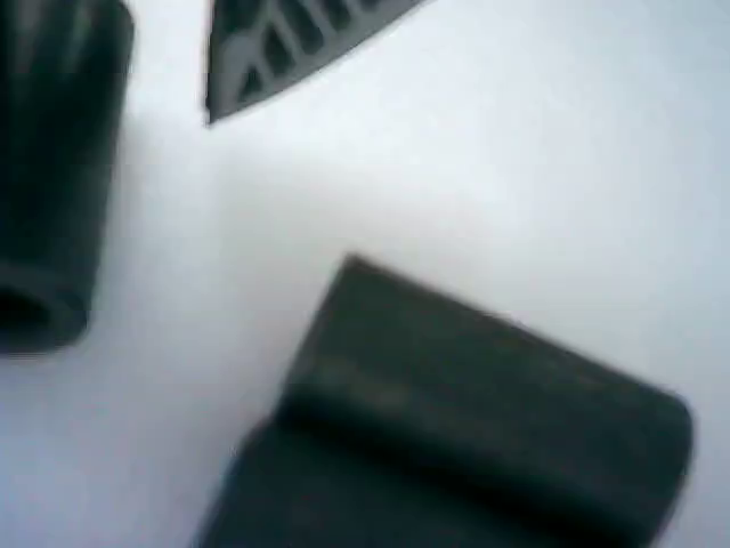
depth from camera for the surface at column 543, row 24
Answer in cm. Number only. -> 11.4
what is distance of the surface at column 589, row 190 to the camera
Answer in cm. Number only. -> 13.0
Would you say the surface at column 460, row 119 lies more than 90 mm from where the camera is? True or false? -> true
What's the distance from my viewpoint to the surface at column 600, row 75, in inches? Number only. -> 4.7
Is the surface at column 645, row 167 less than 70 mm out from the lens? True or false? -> false
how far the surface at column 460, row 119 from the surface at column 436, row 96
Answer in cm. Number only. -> 0.8
